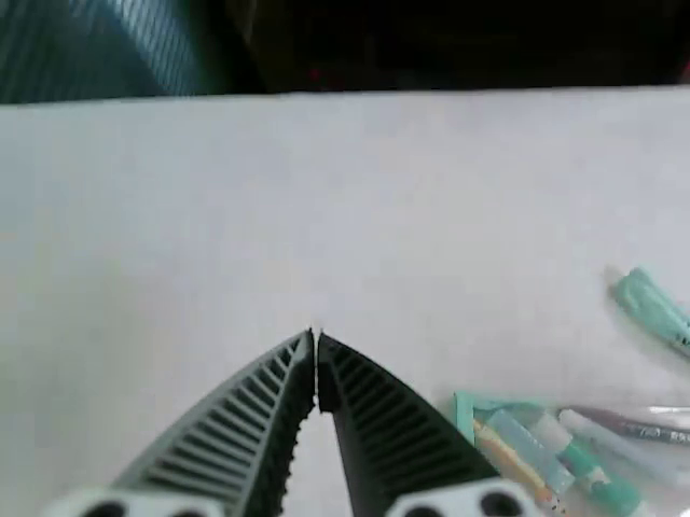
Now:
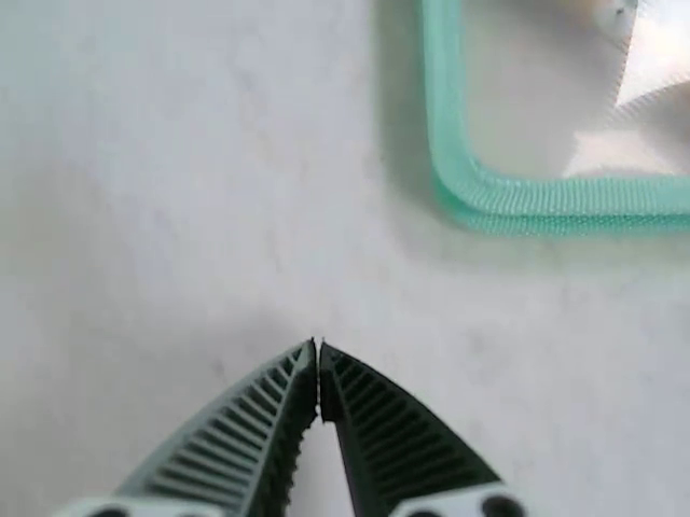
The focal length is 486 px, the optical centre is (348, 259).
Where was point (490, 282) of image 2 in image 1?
out of view
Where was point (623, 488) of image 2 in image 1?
out of view
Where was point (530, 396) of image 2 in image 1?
out of view
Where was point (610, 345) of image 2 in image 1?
out of view
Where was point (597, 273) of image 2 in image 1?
out of view
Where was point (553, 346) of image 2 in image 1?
out of view
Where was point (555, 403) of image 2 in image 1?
out of view
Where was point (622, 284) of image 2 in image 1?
out of view
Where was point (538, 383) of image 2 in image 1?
out of view
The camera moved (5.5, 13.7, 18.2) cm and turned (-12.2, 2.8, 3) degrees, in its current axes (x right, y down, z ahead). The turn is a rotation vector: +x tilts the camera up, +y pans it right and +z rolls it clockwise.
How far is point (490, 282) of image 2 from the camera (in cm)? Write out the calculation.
Same point in image 1: out of view, so can't triangulate
Depth by eye ≈ 18.9 cm
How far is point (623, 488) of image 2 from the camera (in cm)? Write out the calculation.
Same point in image 1: out of view, so can't triangulate
Depth by eye ≈ 17.5 cm
